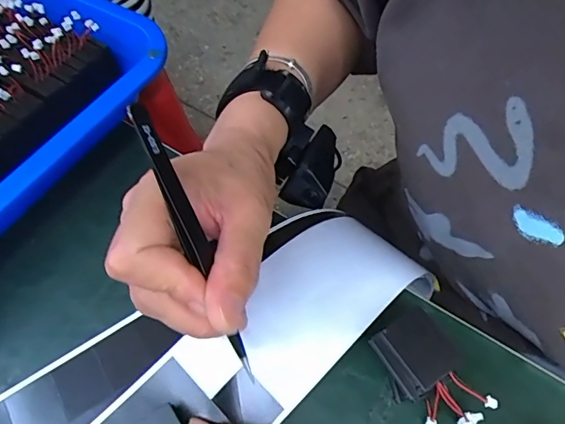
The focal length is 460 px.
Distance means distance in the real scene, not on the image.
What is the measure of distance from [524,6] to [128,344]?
9.95 inches

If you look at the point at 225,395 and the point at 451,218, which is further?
the point at 451,218

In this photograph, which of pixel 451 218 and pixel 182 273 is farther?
pixel 451 218

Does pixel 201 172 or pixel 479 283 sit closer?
pixel 201 172

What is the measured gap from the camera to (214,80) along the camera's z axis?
4.556ft

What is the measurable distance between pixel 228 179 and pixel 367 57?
233mm

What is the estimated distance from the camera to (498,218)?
0.245 m

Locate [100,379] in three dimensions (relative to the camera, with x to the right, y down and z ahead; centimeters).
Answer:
(-9.5, 8.7, 24.0)

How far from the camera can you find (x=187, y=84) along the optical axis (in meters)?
1.374

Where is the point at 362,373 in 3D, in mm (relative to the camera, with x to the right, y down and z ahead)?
(42, 86, 244)

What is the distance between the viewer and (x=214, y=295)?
19.0cm

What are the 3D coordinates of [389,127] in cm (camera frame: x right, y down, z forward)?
(30.5, -24.2, 131.0)

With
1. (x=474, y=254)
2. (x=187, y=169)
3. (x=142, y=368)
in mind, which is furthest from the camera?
(x=474, y=254)

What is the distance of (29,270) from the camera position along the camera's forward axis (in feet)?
0.904

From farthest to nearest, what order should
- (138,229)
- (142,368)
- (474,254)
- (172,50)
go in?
(172,50), (474,254), (142,368), (138,229)

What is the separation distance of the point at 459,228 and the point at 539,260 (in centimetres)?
4.9

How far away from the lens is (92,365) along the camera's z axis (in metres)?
0.245

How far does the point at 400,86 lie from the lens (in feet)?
0.901

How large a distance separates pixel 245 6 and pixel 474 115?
1513 mm

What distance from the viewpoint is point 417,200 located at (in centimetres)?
30.0

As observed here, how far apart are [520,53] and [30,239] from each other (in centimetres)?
29.0

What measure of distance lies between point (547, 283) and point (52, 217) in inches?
11.49

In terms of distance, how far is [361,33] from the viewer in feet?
1.220
